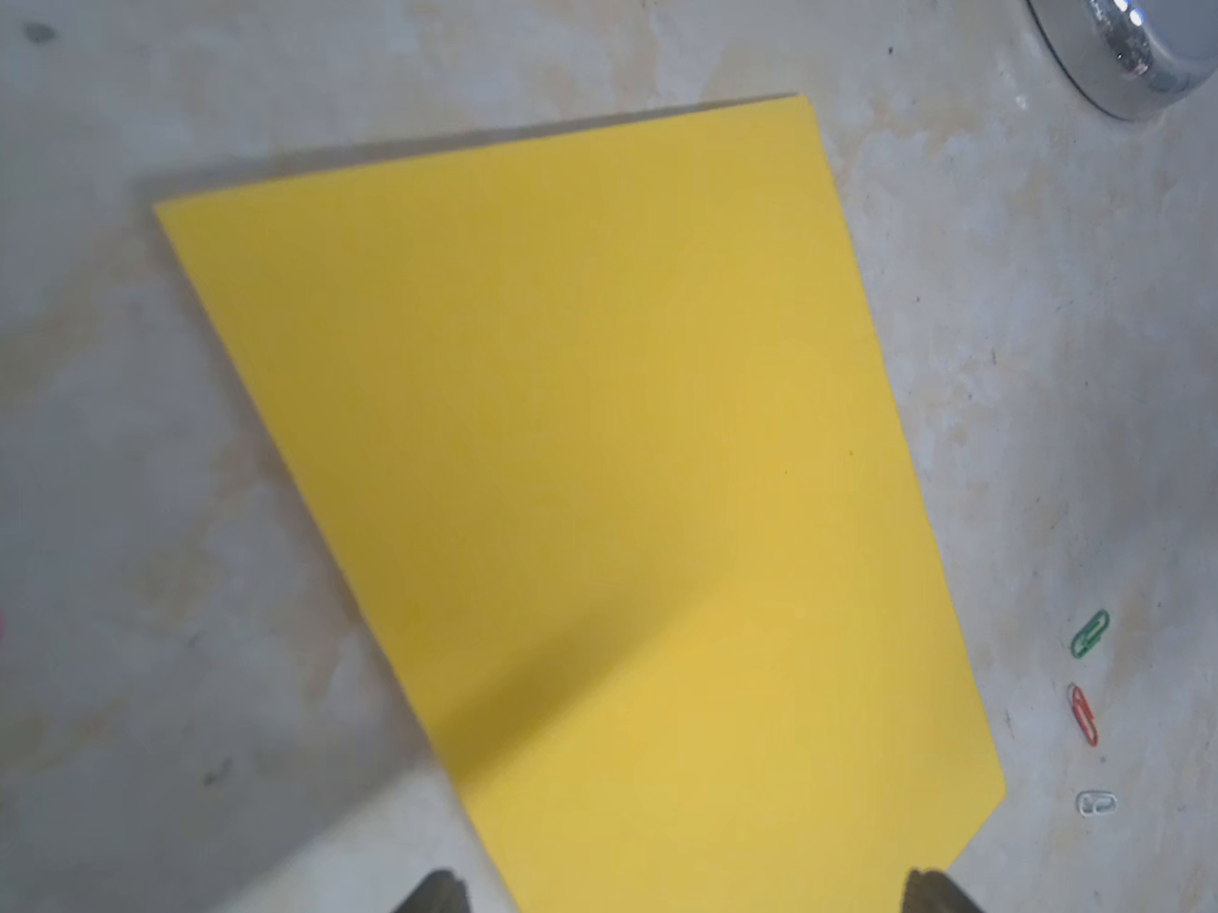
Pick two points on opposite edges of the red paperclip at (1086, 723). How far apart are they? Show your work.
True span: about 2.6 cm
Opposite edges: (1071, 683), (1095, 746)
Span in the image = sqrt((1095 - 1071)^2 + (746 - 683)^2) = 67 px
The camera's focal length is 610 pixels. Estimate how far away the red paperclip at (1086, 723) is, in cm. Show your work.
Distance = focal length * true span / span in the image = 610 * 2.6 / 67 = 23.7 cm
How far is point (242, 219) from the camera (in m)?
0.10
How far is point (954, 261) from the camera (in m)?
0.19
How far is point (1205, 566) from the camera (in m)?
0.28
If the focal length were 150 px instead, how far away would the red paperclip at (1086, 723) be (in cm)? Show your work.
Distance = focal length * true span / span in the image = 150 * 2.6 / 67 = 5.8 cm
